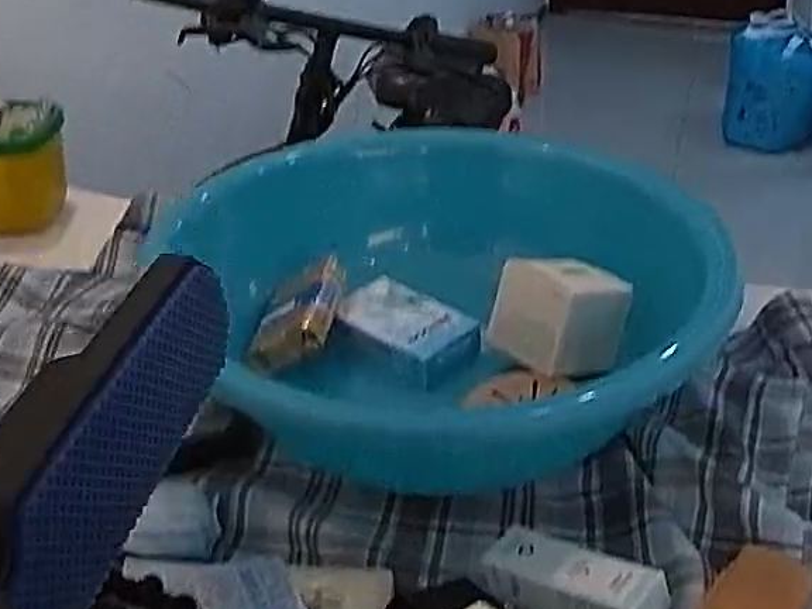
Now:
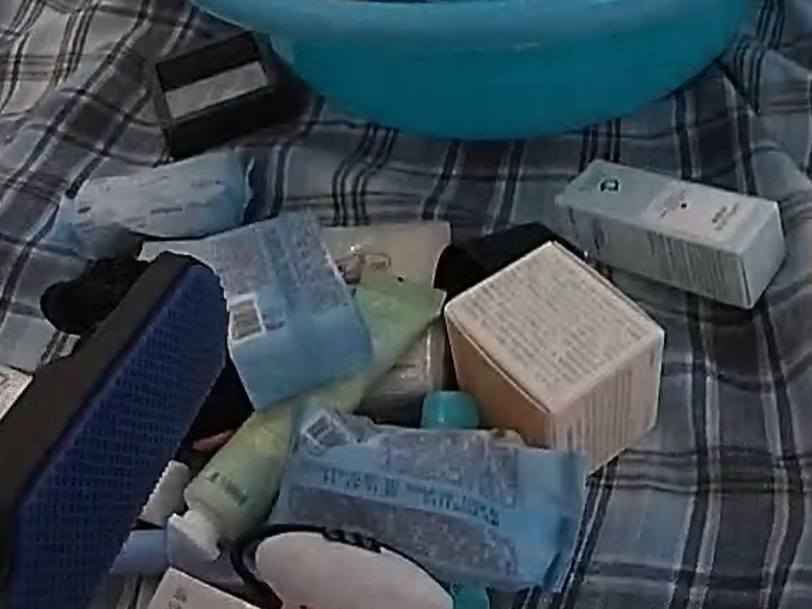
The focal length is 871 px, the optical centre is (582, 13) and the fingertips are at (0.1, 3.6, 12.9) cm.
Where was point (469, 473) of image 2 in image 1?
out of view
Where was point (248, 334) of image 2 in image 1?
out of view
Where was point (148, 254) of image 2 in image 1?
[135, 568]
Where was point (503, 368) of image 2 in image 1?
out of view
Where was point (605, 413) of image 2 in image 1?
out of view
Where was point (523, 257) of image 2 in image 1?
out of view
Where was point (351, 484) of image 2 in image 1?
out of view
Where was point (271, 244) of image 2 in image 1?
[248, 583]
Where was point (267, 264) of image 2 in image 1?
[246, 600]
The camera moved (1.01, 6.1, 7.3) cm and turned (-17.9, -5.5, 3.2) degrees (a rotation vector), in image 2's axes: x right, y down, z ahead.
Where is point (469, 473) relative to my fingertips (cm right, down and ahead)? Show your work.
Same point in image 1: out of view, so can't triangulate
Depth by eye ≈ 19.6 cm
Right of the camera ≈ -2.8 cm
Down from the camera ≈ 11.6 cm
Offset = (right, down, depth) − fingertips = (-2.8, 11.6, 19.6) − (0.1, 3.6, 12.9) = (-2.9, 8.0, 6.7) cm
If I closed now, would that point be between the fingertips? no
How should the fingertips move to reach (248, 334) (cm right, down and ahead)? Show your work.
Same point in image 1: out of view, so can't triangulate
Depth by eye ≈ 22.6 cm
Right of the camera ≈ -9.6 cm
Down from the camera ≈ 9.3 cm
Offset = (right, down, depth) − fingertips = (-9.6, 9.3, 22.6) − (0.1, 3.6, 12.9) = (-9.7, 5.7, 9.7) cm
If I closed now, would that point be between the fingertips? no
